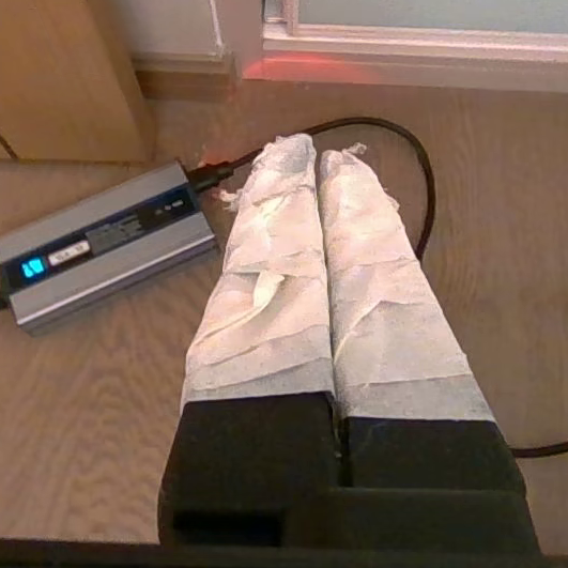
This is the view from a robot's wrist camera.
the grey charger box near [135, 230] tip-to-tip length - 22.6 centimeters.
